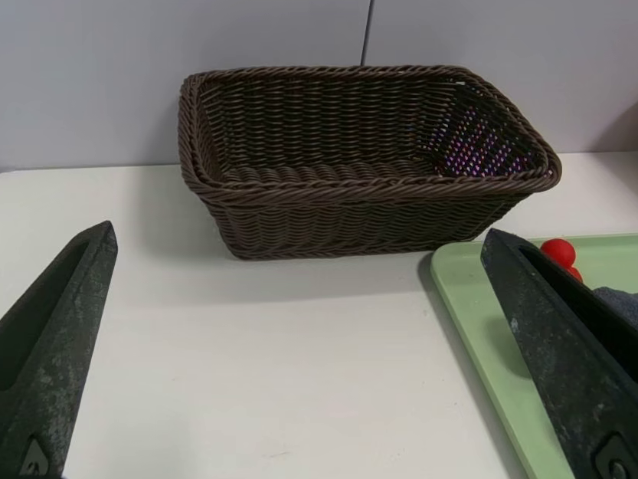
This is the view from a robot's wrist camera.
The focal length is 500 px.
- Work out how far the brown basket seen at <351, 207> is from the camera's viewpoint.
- Roughly 0.38 m.
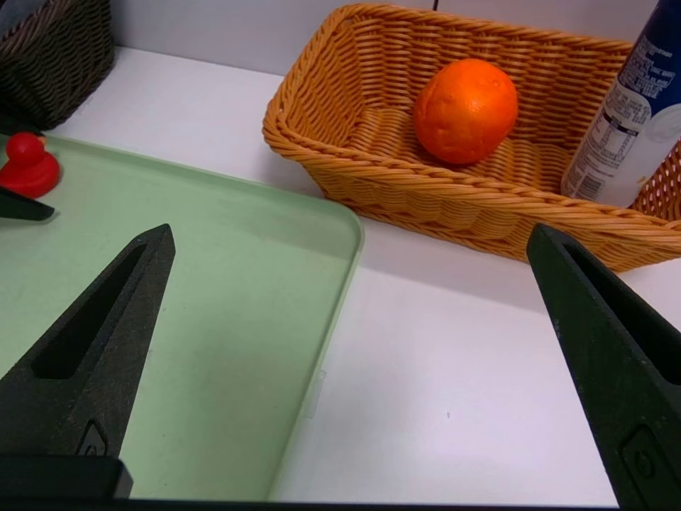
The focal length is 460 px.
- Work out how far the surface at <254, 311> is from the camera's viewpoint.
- Roughly 0.31 m.
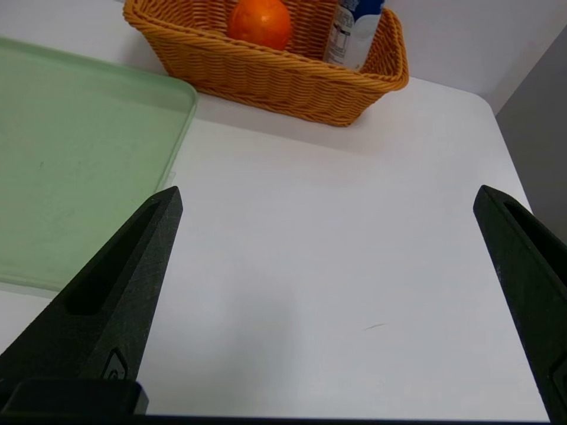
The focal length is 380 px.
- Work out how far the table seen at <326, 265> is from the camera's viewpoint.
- Roughly 0.33 m.
